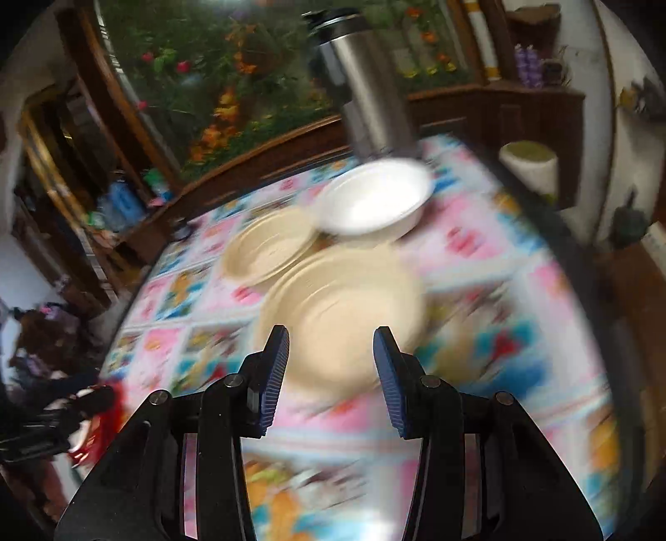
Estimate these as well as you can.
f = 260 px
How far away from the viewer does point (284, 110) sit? 41.2 in
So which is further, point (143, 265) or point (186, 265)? point (143, 265)
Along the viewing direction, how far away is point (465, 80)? 31.8 in
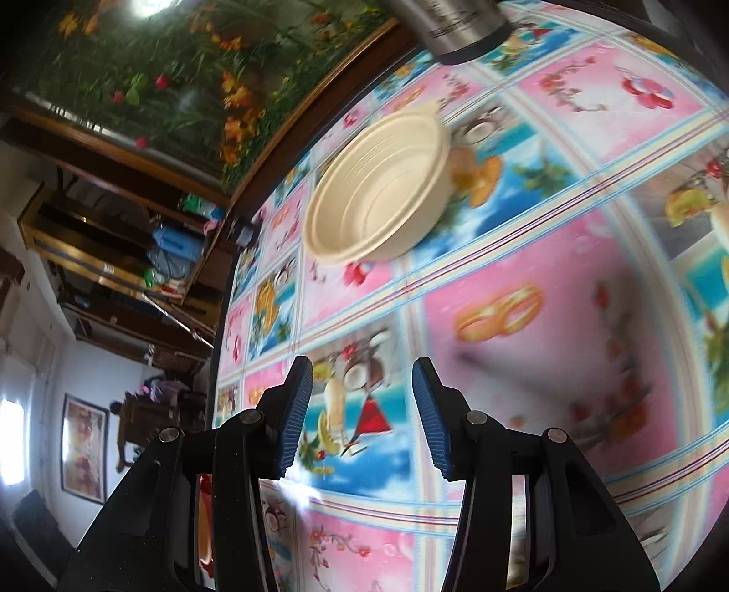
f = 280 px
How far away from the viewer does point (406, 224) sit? 6.5 in
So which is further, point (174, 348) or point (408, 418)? point (174, 348)
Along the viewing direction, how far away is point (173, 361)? 125.4 in
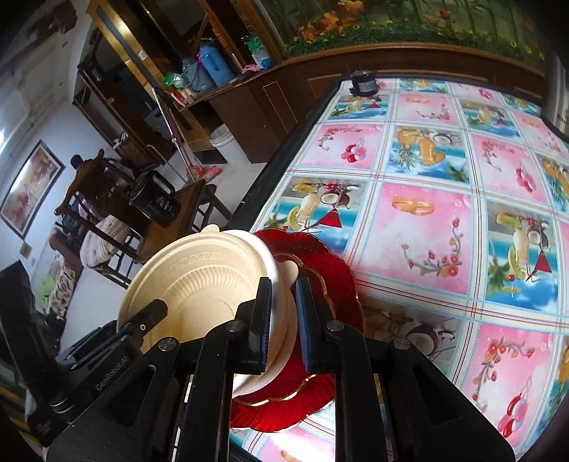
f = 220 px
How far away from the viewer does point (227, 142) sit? 65.0 in
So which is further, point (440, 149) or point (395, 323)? point (440, 149)
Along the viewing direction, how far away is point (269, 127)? 52.8 in
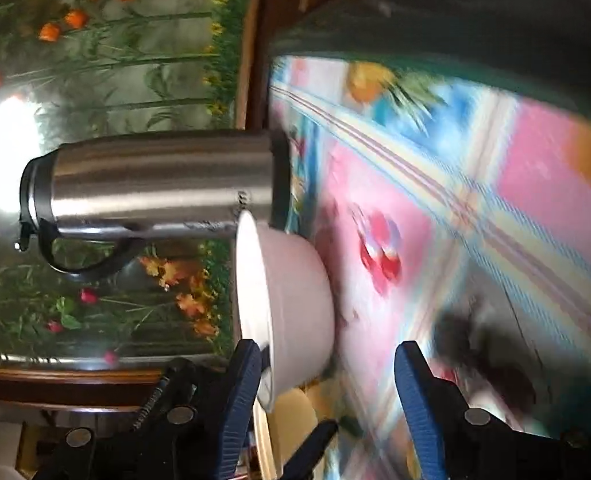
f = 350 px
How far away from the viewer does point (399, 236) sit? 6.1 in
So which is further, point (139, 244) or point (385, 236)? point (139, 244)
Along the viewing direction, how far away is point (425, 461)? 2.8 in
